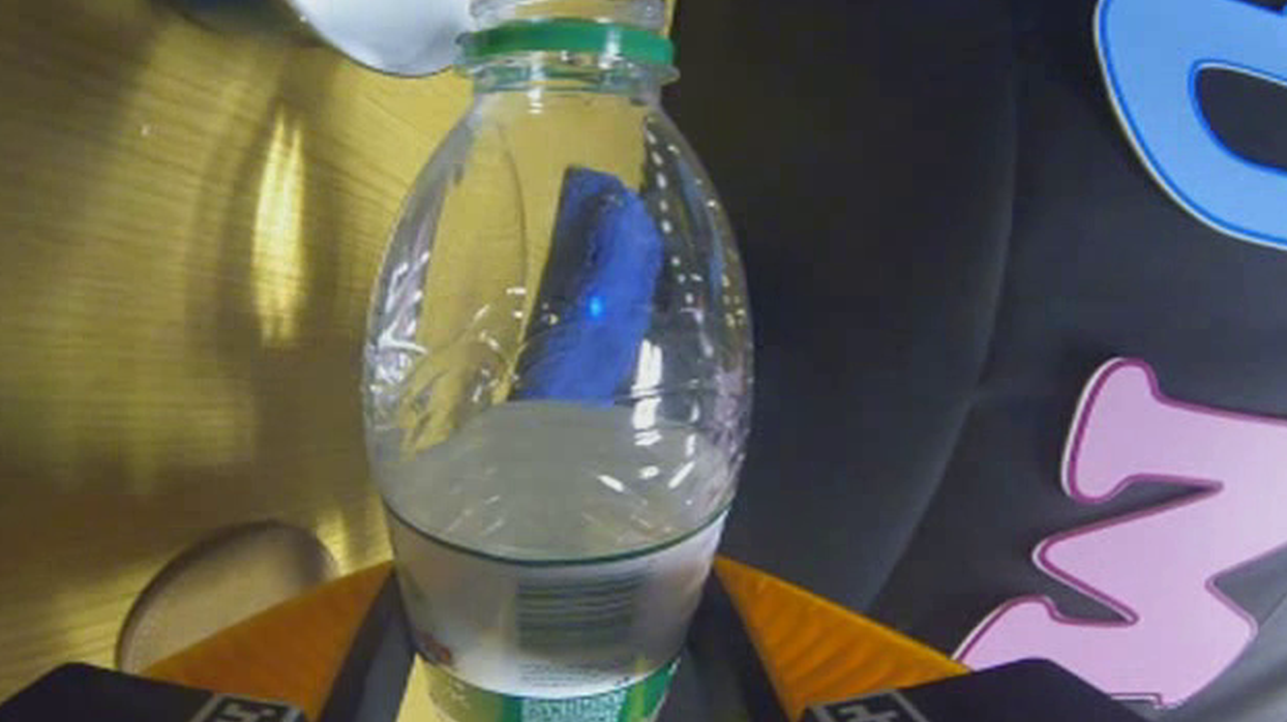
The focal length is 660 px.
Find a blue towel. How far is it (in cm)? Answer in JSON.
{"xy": [599, 284], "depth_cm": 8.8}
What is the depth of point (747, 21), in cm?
43.5
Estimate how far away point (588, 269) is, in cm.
8.8
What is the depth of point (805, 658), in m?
0.092
